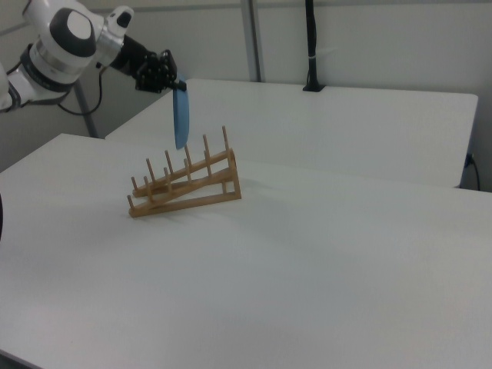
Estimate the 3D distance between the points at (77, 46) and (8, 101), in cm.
15.2
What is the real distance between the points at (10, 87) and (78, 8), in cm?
21.2
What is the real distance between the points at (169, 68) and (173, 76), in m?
0.025
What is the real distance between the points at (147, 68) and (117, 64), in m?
0.071
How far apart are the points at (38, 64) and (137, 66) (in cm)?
20.8
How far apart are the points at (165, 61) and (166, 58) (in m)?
0.011
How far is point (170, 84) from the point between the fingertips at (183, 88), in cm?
3.6
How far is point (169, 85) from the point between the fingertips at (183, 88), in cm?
3.7
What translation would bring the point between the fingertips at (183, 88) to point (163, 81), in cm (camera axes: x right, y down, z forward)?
-4.1, -0.9, -3.3
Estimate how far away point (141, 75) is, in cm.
103.7
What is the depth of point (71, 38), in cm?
83.1
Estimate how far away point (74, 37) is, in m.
0.834
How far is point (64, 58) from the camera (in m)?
0.840
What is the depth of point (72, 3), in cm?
90.0
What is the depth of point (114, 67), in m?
0.990
